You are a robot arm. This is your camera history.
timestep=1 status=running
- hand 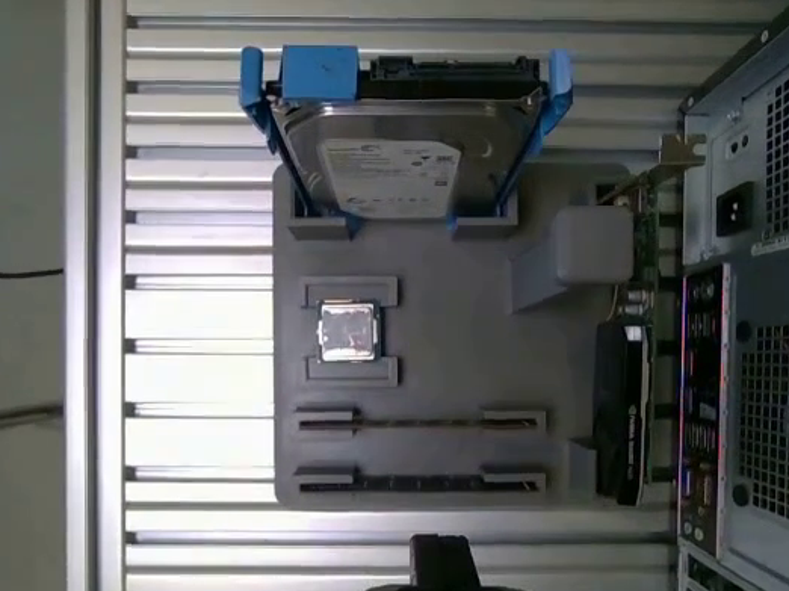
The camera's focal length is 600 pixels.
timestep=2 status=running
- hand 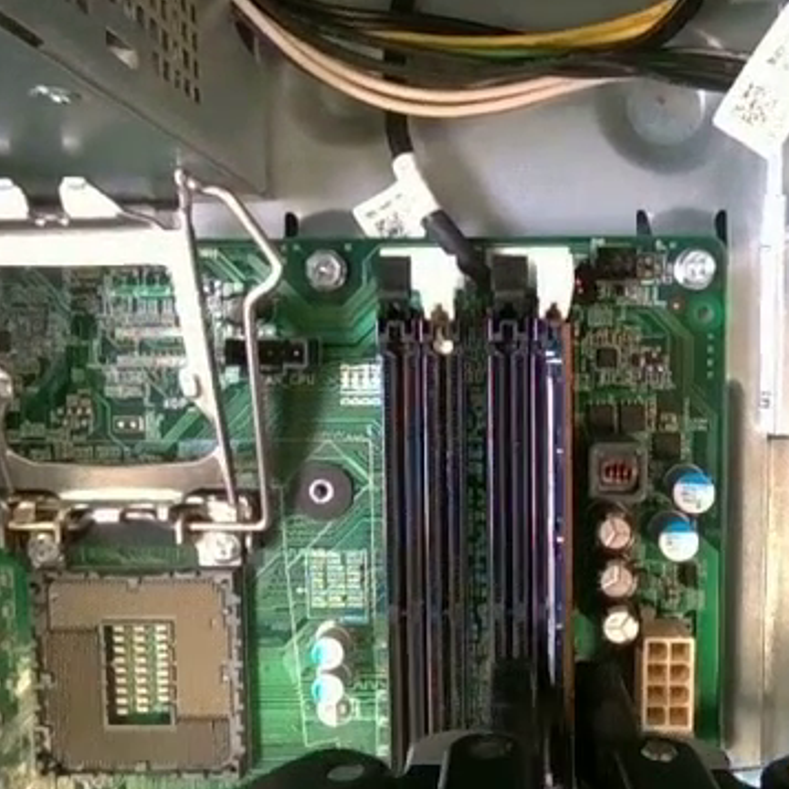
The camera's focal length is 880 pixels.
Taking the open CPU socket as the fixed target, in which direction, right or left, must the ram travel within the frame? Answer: Left
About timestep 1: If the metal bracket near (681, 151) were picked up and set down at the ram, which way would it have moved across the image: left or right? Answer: Left
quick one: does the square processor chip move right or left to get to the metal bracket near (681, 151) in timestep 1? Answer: Right
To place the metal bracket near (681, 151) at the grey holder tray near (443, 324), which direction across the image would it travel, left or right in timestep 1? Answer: Left
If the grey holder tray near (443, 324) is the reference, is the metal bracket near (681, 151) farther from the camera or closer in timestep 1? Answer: Closer
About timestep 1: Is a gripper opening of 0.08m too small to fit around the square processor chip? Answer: No
